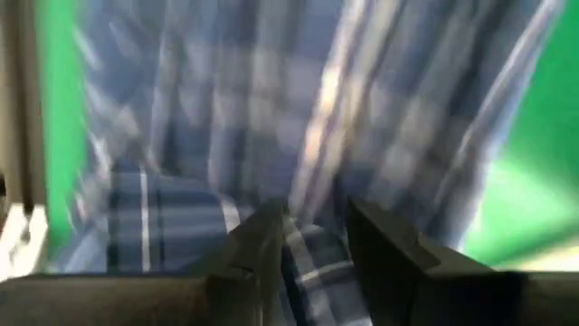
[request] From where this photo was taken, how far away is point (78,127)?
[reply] 17.4 centimeters
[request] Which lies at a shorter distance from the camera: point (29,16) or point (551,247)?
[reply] point (29,16)
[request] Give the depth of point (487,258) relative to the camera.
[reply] 36.0 centimeters
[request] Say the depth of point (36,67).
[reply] 15.5 centimeters
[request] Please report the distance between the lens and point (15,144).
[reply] 17.0 centimeters
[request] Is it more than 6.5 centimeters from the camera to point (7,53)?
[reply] yes
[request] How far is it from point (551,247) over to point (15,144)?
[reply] 56.5 centimeters
